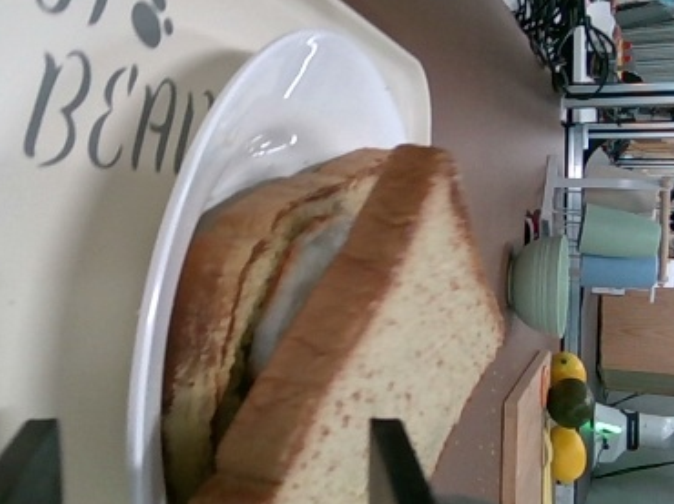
Specify the displacement of the fingertips to the tray seen at (8,22), resolved along the gripper's left-right, up-down and forward-back axes. Answer: Approximately 4.8 cm to the left, 9.9 cm up and 0.9 cm forward.
For alignment with the white plate seen at (312,99), how should the TCP move sideways and vertically in the tool frame? Answer: Adjust 3.0 cm to the right and 8.4 cm up.
